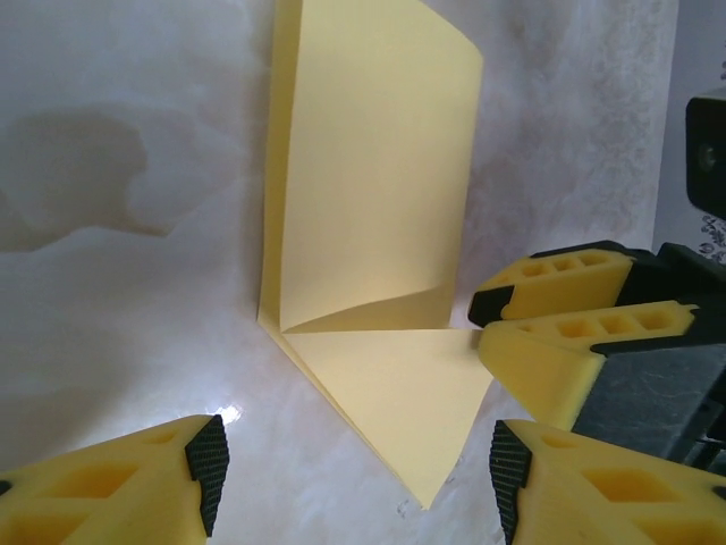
- Let me check the distance from the point at (564, 308) to the paper at (374, 193).
- My estimate is 8.9 cm.
- Looking at this photo, what's the depth of the point at (567, 419)?
- Depth: 13.8 cm.
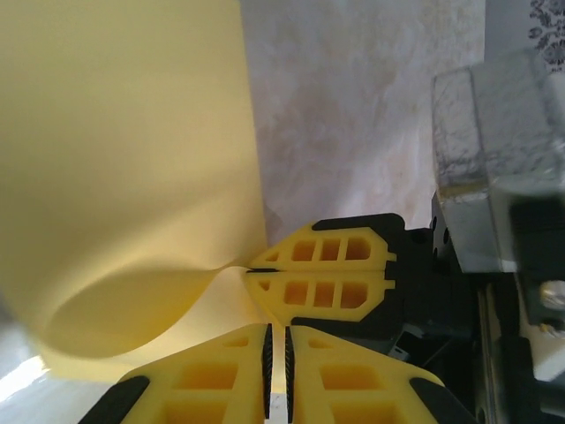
- Let me check the distance from the paper at (115, 132) to the point at (178, 306).
- My estimate is 6.8 cm.
- Looking at this photo, what's the depth of the paper at (115, 132)?
- Depth: 11.1 cm.
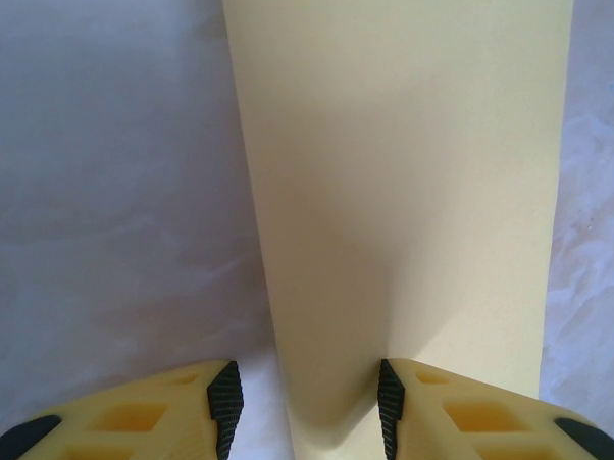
- Let me check the distance from the yellow paper at (402, 186) to the point at (444, 17).
- My estimate is 3.8 cm.
- Looking at this photo, what's the depth of the yellow paper at (402, 186)?
- Depth: 9.6 cm.
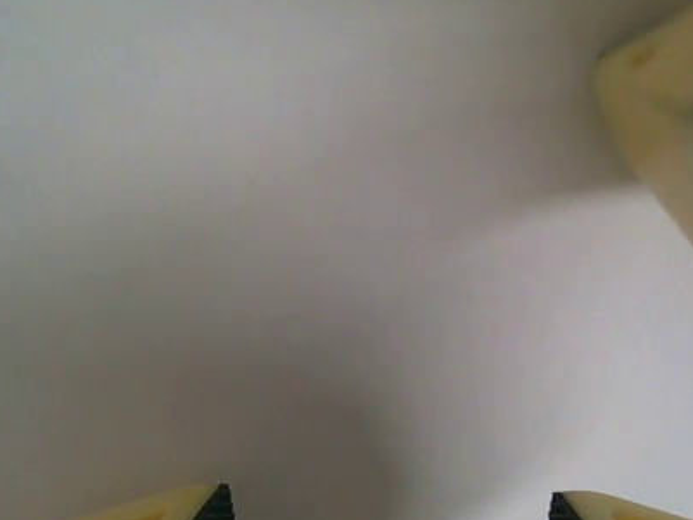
- Let me check the distance from the paper at (536, 374) to the point at (355, 135).
- My estimate is 5.2 cm.
- Looking at this photo, what's the depth of the paper at (536, 374)?
- Depth: 11.8 cm.
